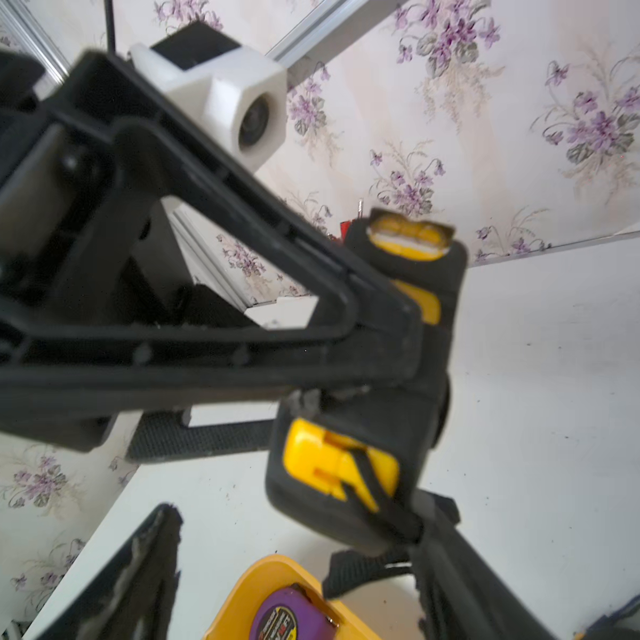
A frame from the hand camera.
What's the left/right, up/down, in/out move that gets the jaws onto the yellow-and-black tape measure located at (353,482) in millimeters?
right 12 mm; up 30 mm; back 14 mm

